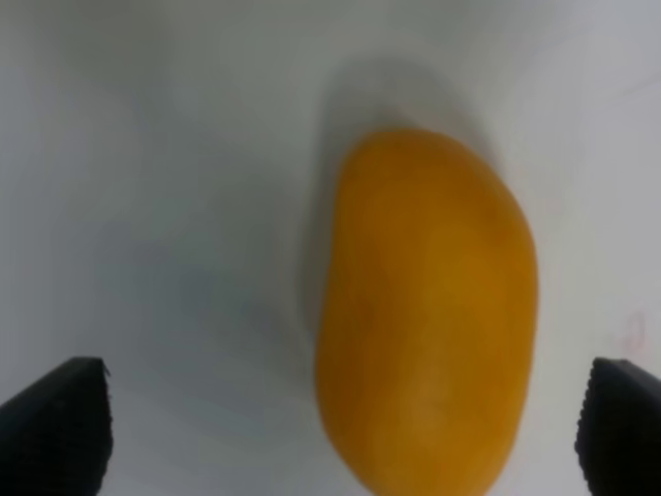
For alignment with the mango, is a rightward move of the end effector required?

yes

